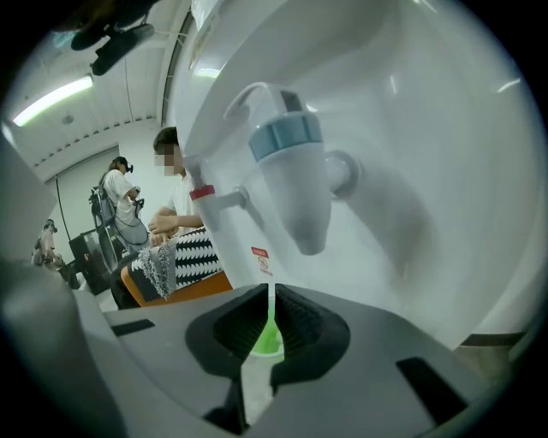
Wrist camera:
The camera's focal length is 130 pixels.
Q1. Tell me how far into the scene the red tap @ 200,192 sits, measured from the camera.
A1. 10.9 centimeters

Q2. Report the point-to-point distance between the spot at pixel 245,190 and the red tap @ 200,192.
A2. 4.6 centimeters

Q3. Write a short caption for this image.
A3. Gripper beside a water dispenser

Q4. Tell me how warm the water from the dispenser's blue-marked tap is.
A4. Can't tell from a photo.

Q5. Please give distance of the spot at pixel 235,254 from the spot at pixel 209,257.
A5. 35.3 centimeters

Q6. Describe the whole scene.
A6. A fisheye view from a gripper shows its dark jaws and a bright green item in front of a glossy white water dispenser with two taps. To the left, one person sits with a black-and-white patterned fabric nearby, while another stands wearing a headset and a backpack-like rig. The room has a pale ceiling with a bright strip light.

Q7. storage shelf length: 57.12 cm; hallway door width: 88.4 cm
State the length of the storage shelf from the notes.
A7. The storage shelf is 57.12 cm long.

